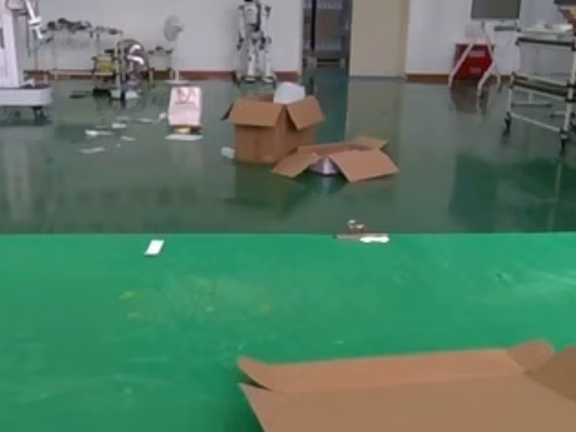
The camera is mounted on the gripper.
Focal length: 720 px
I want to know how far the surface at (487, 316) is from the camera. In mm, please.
That's 789 mm.
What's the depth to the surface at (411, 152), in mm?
About 4855 mm.
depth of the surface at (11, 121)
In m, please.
Depth: 5.453 m.
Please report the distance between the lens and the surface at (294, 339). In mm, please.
Its depth is about 715 mm.
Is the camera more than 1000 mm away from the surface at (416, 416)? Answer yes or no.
No
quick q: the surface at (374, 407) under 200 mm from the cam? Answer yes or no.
No
